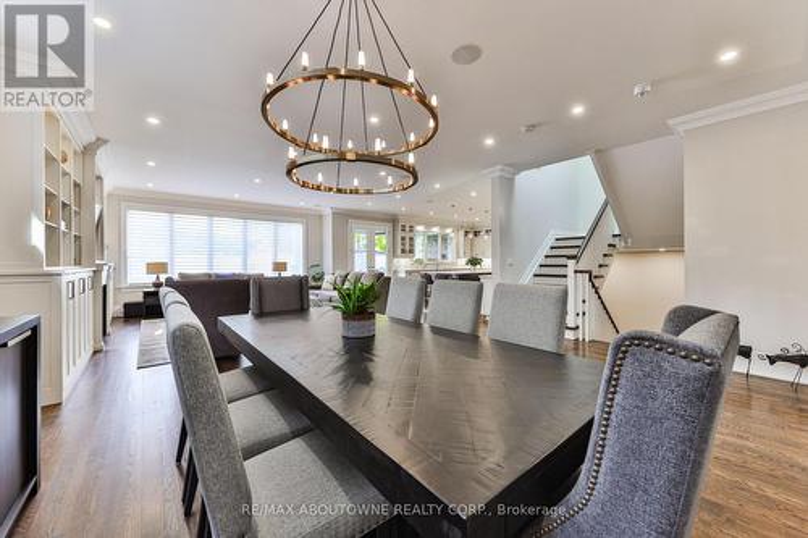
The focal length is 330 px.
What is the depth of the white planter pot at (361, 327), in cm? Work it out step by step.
Endpoints: (341, 326), (376, 326)
Real size ≈ 19.6 cm
Size in the image = 376 - 341 = 35 px
Depth = focal length · real size / size in the image = 330 · 19.6 / 35 = 184.8 cm
